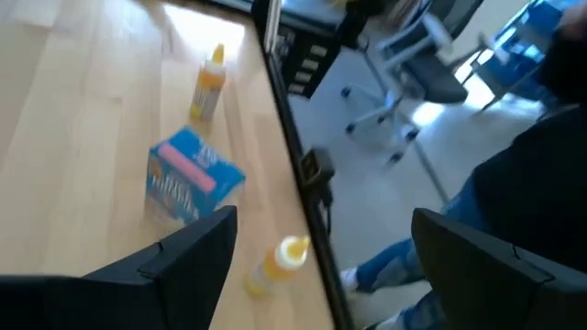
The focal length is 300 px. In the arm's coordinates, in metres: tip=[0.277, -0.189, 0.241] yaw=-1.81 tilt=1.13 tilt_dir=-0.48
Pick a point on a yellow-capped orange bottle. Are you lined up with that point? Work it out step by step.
Yellow-capped orange bottle: at (284, 260)
Going straight down, the gripper lands: below the picture
Error right in the picture ≈ 0.053 m
Error up in the picture ≈ 0.055 m
Picture right, in the arm's axes = (cos(yaw), sin(yaw)) = (cos(-1.81), sin(-1.81)) = (-0.237, -0.972)
Picture up, in the arm's axes = (-sin(yaw), cos(yaw)) = (0.972, -0.237)
Move = error right · picture right + error up · picture up = 0.053 · (-0.237, -0.972) + 0.055 · (0.972, -0.237) = (0.041, -0.065) m
New position = tip + move = (0.277, -0.189) + (0.041, -0.065) = (0.318, -0.254) m
Distance to move = √(0.041² + (-0.065)²) = 0.077 m
Lined up (within 0.02 m)? 0.077 ≥ 0.02, so no
